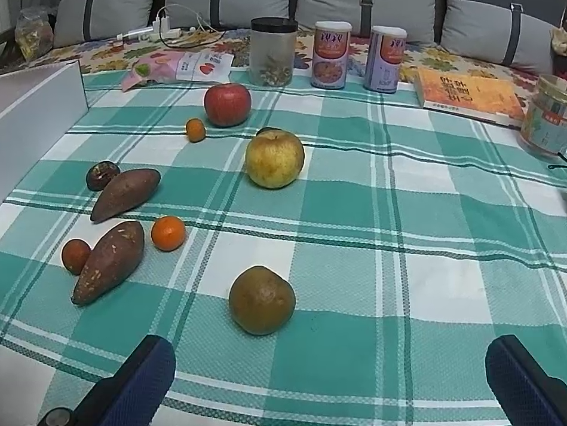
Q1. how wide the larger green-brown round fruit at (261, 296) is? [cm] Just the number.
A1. 4.6

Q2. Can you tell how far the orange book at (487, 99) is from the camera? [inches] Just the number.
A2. 24.5

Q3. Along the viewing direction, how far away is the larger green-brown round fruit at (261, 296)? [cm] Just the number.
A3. 24.7

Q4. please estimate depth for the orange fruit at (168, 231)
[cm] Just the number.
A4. 31.1

